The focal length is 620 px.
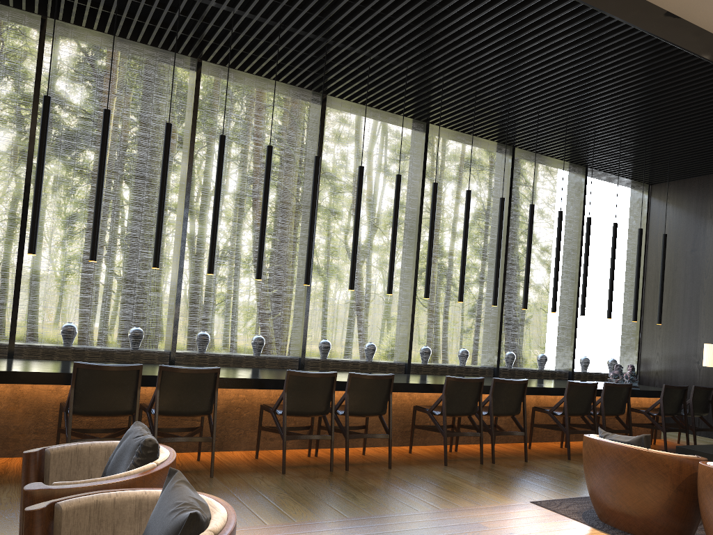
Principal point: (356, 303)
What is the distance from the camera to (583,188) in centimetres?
950

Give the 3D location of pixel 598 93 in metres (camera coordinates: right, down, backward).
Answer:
(2.61, -2.27, -6.66)

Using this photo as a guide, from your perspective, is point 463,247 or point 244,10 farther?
point 463,247

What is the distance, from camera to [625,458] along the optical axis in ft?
13.0

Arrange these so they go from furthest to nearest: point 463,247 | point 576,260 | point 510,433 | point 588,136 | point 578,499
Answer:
point 576,260, point 588,136, point 463,247, point 510,433, point 578,499

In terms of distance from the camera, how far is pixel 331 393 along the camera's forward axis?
5.25 m

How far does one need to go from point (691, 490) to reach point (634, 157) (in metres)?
6.22

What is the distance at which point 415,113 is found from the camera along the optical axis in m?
7.73

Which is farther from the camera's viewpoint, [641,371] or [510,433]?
[641,371]

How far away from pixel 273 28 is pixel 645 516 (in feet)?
16.6

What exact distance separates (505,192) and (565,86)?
2283mm

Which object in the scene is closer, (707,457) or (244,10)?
(707,457)

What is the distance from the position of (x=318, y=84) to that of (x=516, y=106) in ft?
7.71

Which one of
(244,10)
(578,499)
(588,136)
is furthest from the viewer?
(588,136)

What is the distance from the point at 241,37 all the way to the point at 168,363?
3539mm

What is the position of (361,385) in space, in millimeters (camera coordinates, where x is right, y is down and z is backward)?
(39, 707, -5344)

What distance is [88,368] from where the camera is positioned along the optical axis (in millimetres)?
4264

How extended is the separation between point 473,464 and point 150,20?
17.4 feet

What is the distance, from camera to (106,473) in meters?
2.76

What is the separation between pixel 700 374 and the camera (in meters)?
9.20

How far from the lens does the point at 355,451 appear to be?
6053 millimetres

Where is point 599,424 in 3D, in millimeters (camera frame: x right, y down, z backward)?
(2910, 1441, -7371)

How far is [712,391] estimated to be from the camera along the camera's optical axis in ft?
25.6
